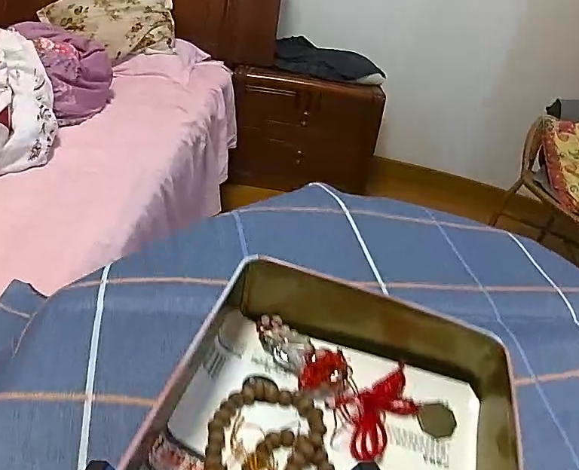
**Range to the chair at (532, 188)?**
127.5 cm

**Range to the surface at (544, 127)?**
137.8 cm

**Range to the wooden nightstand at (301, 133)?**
165.4 cm

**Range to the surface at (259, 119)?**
163.1 cm

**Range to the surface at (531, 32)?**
176.3 cm

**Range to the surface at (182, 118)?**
106.6 cm

